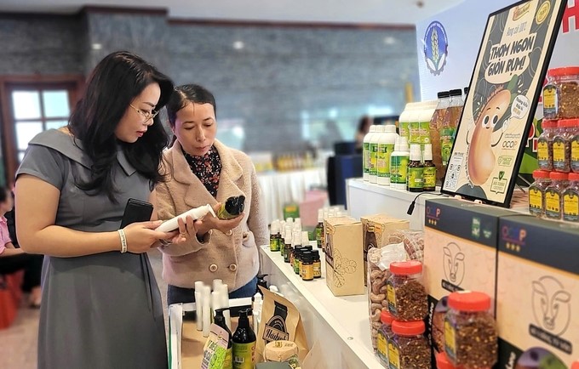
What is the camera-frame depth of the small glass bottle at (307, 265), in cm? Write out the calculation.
Opposite edges: (307, 251), (307, 280)
Actual size parallel to the image plane ≈ 8.5 cm
Apparent size = 280 - 251 = 29 px
Focal length ≈ 490 px
Depth = focal length * actual size / apparent size = 490 * 8.5 / 29 = 143.6 cm
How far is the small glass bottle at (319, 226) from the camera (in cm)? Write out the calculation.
Opposite edges: (319, 209), (319, 248)
Actual size parallel to the image plane ≈ 13.2 cm
Apparent size = 248 - 209 = 39 px
Depth = focal length * actual size / apparent size = 490 * 13.2 / 39 = 165.8 cm
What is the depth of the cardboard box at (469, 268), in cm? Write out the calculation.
Opposite edges: (470, 201), (439, 349)
Actual size parallel to the image plane ≈ 25.9 cm
Apparent size = sqrt((470 - 439)^2 + (349 - 201)^2) = 151 px
Depth = focal length * actual size / apparent size = 490 * 25.9 / 151 = 84.0 cm
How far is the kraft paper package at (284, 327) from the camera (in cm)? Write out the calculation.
Opposite edges: (260, 286), (260, 362)
Actual size parallel to the image plane ≈ 20.4 cm
Apparent size = 362 - 286 = 76 px
Depth = focal length * actual size / apparent size = 490 * 20.4 / 76 = 131.5 cm
